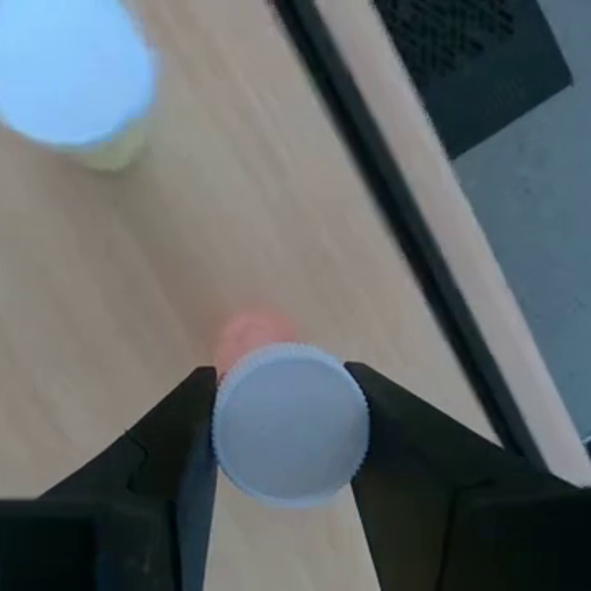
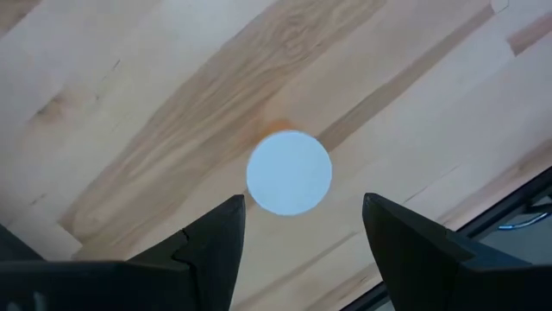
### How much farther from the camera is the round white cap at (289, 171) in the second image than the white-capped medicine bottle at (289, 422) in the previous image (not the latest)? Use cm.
5.6 cm

